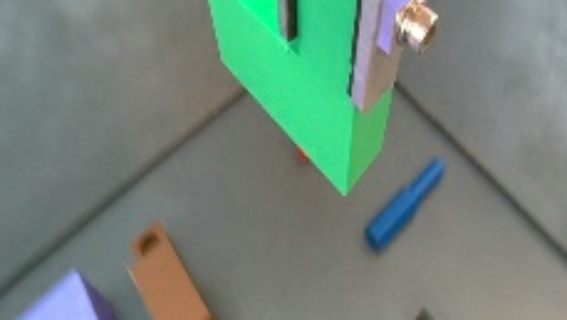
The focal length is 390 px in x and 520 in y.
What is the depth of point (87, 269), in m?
0.378
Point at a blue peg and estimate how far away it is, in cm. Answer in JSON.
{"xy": [409, 202], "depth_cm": 38.2}
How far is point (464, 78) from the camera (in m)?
0.421
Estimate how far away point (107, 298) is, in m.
0.365
